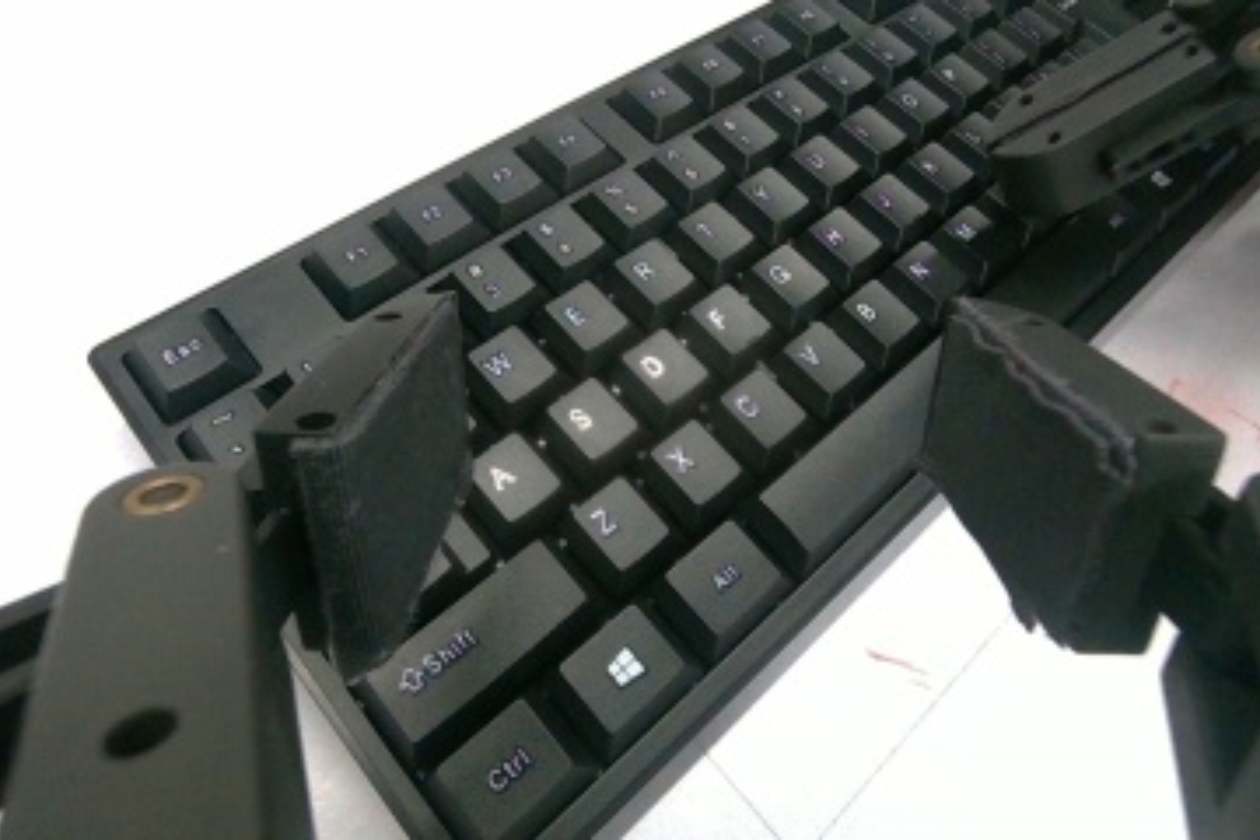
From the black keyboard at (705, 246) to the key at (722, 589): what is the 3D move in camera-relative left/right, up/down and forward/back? Right 0.001 m; down 0.068 m; back 0.033 m.
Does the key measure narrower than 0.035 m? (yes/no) Yes.
